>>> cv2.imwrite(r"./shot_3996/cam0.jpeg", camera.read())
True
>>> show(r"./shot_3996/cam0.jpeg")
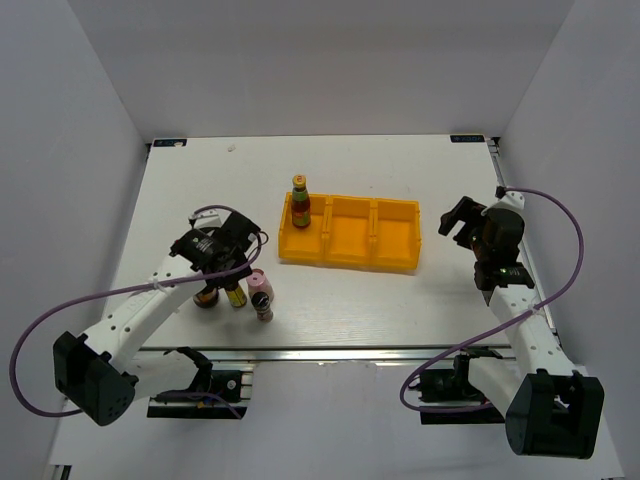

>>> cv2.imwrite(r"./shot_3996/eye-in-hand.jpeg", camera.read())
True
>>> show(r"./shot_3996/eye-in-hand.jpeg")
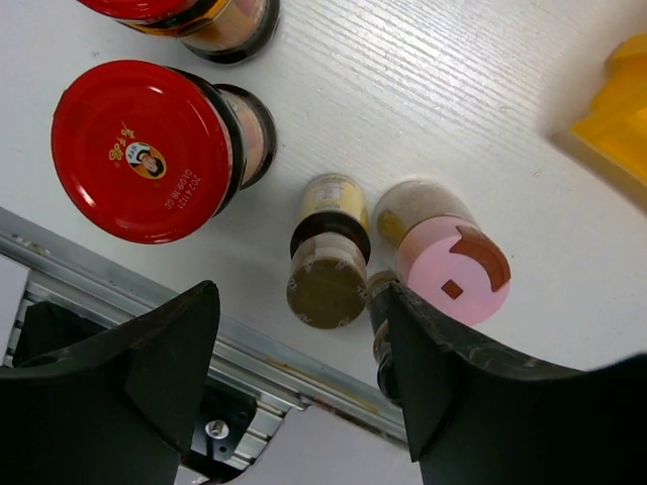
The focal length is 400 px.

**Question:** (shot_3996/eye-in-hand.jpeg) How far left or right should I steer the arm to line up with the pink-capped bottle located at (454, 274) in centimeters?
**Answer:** right: 6.7 cm

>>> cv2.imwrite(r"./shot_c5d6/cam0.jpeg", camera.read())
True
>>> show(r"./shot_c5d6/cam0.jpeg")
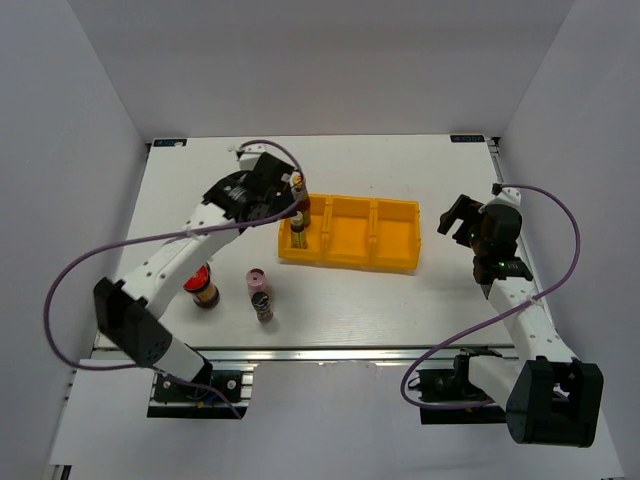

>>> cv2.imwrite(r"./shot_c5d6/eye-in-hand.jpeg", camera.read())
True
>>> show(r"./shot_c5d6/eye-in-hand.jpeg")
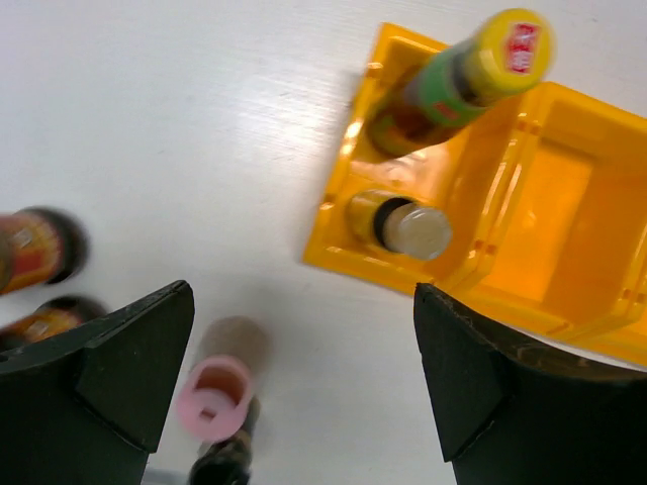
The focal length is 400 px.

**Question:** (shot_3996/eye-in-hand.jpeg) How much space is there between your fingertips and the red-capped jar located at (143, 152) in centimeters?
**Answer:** 7.6 cm

